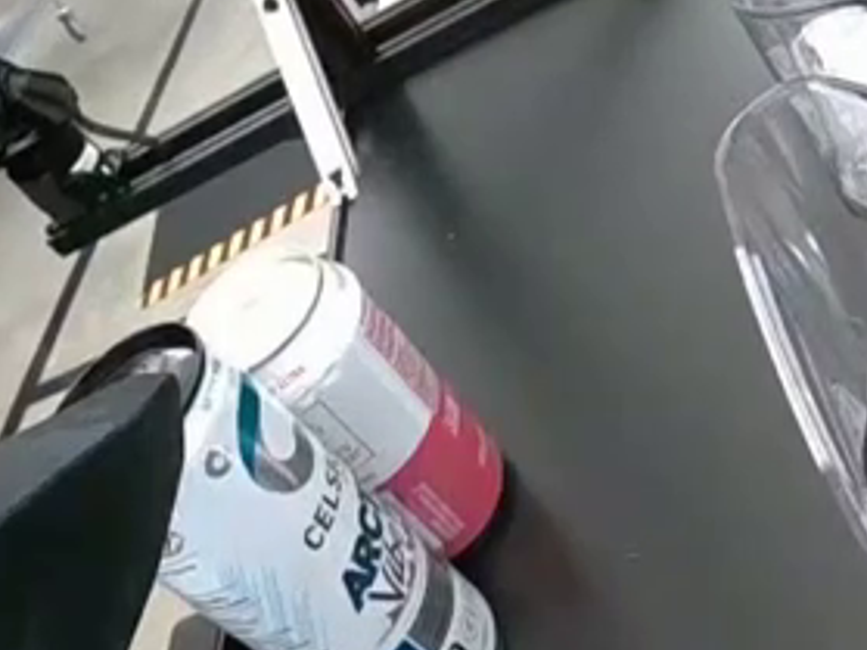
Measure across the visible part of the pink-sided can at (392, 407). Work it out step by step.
Physical span ≈ 12.7 cm
Edge pixels: (230, 268), (499, 499)
Span in the image = √((499 - 230)² + (499 - 268)²) = 355 px
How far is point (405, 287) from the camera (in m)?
0.502
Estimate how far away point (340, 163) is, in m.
0.600
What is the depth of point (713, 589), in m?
0.308
